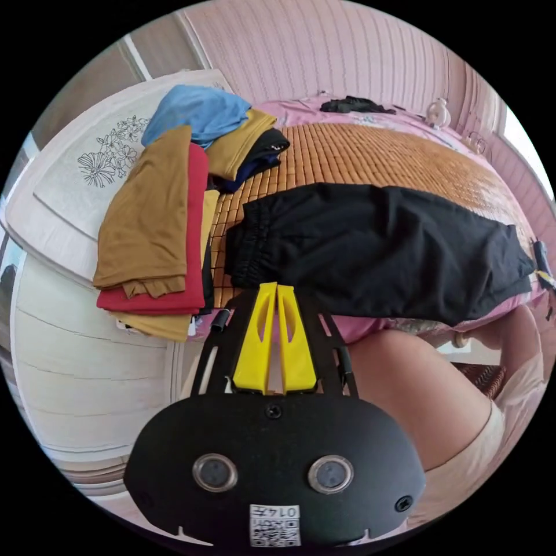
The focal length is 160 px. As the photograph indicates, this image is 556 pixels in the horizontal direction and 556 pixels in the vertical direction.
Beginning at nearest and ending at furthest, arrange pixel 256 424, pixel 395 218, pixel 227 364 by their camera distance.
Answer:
1. pixel 256 424
2. pixel 227 364
3. pixel 395 218

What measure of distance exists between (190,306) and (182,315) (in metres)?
0.050

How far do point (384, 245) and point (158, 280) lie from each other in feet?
1.532

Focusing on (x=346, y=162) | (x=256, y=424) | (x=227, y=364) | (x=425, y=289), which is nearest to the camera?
(x=256, y=424)

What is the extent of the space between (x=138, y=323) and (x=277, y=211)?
0.429m

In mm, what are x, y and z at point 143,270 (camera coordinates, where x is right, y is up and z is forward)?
(-275, 27, 261)

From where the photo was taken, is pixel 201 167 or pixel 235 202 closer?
pixel 201 167

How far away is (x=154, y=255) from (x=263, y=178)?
462mm

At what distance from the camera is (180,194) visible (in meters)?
0.284

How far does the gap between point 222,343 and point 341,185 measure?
1.569 feet

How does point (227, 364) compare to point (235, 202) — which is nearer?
point (227, 364)

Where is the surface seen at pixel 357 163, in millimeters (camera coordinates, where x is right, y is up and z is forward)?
(297, 457, 483)

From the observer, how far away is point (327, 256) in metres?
0.319

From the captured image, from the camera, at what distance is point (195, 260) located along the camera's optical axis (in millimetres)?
317

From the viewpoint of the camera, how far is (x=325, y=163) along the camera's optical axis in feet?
1.667

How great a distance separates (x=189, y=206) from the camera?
304 mm

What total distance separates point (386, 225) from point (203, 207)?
43.9cm

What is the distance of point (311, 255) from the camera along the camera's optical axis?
1.073ft

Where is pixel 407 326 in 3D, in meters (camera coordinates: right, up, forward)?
(0.298, -0.101, 0.303)

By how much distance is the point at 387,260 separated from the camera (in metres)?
0.270

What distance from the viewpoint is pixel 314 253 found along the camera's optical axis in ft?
1.073

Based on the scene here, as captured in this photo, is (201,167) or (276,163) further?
(276,163)

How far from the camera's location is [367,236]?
319 millimetres
